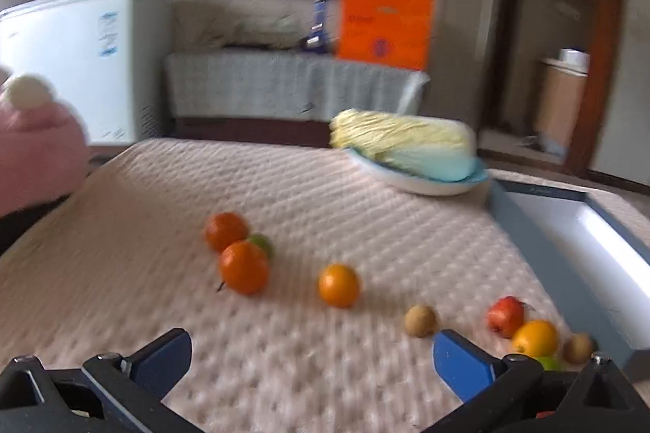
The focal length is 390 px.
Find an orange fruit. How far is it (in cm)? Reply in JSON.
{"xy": [244, 263], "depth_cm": 27.8}
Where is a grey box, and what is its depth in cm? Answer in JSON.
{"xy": [611, 288], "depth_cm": 32.6}
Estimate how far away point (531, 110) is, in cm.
313.4
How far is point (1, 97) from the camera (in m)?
0.284
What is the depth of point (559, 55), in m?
2.859
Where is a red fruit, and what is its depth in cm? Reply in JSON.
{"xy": [507, 314], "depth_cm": 25.7}
